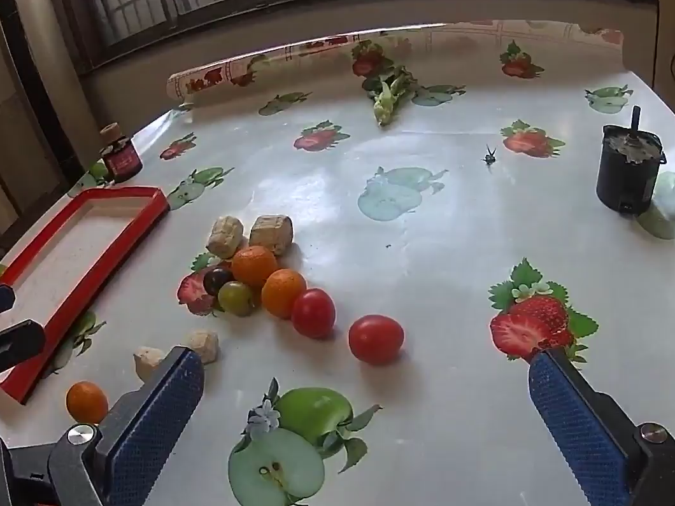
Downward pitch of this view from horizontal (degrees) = 40
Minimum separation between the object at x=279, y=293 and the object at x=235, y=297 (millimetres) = 25
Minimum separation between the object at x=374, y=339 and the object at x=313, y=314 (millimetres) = 23
